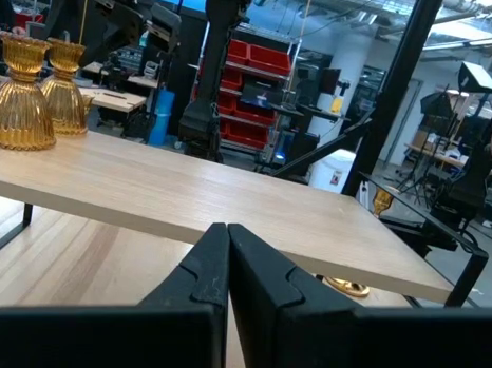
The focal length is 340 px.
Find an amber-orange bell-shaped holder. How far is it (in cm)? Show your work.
Pixel: (15, 126)
Opposite edges: (11, 149), (40, 41)
Span in the image = √((40 - 11)² + (149 - 41)²) = 112 px
Physical span ≈ 9.5 cm
Distance = focal length × physical span / span in the image = 340 × 9.5 / 112 = 28.8 cm
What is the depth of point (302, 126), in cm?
352.0
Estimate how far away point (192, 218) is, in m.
0.246
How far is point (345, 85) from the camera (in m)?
3.731
